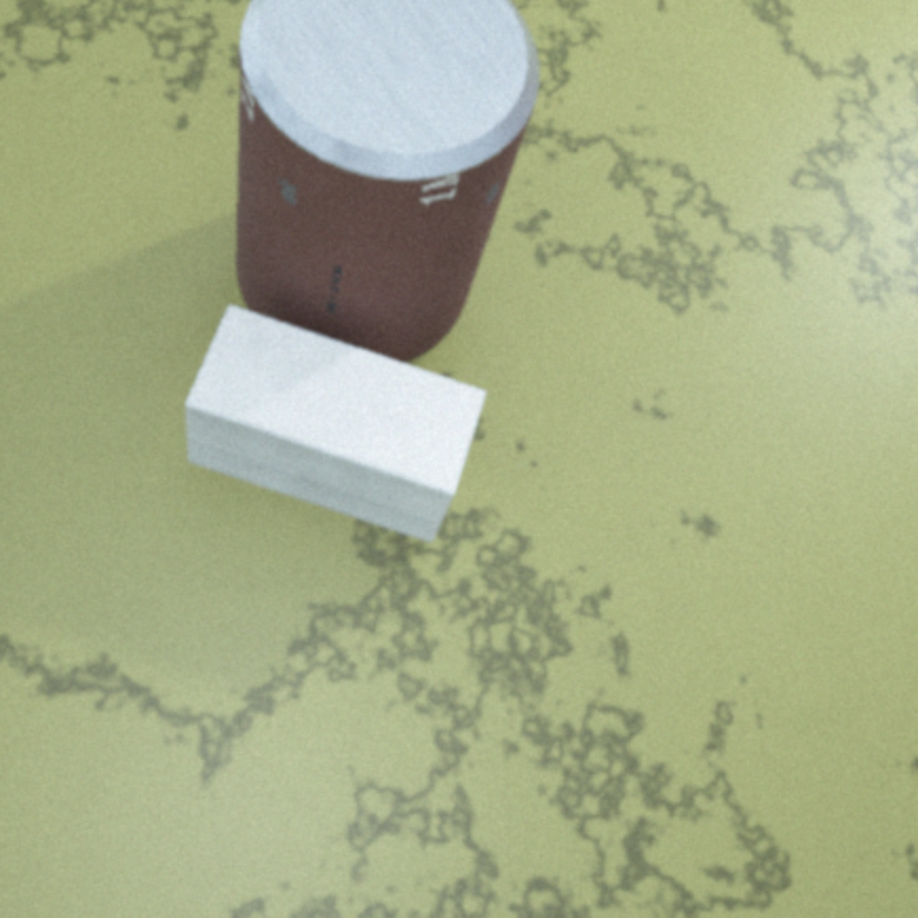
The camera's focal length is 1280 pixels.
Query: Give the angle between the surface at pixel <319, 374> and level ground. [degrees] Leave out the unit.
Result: 0
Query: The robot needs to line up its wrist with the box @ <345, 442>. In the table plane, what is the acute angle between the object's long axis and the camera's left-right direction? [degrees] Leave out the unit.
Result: 16
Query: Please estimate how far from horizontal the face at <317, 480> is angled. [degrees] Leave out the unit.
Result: 90
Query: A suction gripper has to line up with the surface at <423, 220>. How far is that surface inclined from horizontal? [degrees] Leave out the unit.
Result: 90
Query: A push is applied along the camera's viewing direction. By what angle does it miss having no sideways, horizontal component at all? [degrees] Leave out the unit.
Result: 25
